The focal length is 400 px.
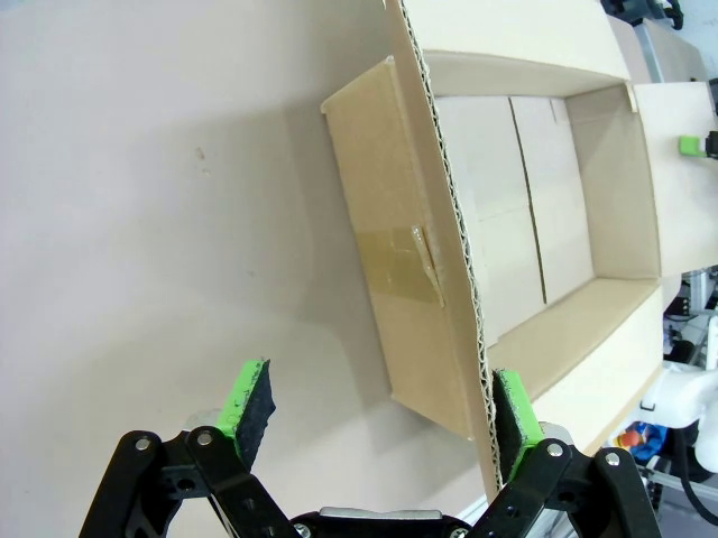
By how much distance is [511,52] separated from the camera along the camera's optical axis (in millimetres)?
238

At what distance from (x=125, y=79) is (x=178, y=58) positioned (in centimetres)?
4.4

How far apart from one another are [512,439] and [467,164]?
0.970ft

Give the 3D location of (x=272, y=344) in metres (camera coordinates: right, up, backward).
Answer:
(-0.069, -0.040, -0.287)

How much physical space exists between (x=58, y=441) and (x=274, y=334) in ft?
0.587

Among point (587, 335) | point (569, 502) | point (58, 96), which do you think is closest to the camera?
point (569, 502)

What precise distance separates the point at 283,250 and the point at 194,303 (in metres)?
0.075

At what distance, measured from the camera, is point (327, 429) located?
0.308 m

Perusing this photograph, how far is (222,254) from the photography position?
10.61 inches

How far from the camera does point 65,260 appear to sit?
0.214 meters

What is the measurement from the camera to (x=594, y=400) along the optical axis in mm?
303

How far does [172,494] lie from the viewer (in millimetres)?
92

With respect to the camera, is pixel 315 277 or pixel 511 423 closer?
pixel 511 423

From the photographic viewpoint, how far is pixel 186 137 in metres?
0.254

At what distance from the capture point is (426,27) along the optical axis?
20.1 cm

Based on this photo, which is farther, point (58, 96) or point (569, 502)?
point (58, 96)

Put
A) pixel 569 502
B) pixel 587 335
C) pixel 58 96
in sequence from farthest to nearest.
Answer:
1. pixel 587 335
2. pixel 58 96
3. pixel 569 502

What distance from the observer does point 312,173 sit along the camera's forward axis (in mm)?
303

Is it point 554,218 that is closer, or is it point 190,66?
point 190,66

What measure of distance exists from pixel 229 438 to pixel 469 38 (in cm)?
25.4

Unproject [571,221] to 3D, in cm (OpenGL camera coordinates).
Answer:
(24.6, 8.3, -44.0)

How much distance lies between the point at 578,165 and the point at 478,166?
0.189 meters

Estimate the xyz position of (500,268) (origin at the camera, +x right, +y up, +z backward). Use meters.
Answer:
(0.129, 0.021, -0.375)
